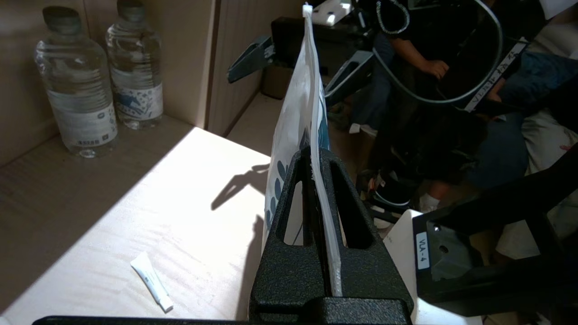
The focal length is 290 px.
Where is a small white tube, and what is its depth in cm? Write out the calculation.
Pixel: (141, 264)
Edges: (137, 257), (172, 309)
Size in the image = sqrt((172 - 137)**2 + (309 - 257)**2) = 63 px
Real size ~ 7.3 cm
Depth = focal length * real size / size in the image = 290 * 7.3 / 63 = 33.6 cm
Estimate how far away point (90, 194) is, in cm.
37.8
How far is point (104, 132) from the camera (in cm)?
39.9
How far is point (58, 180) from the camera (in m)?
0.383
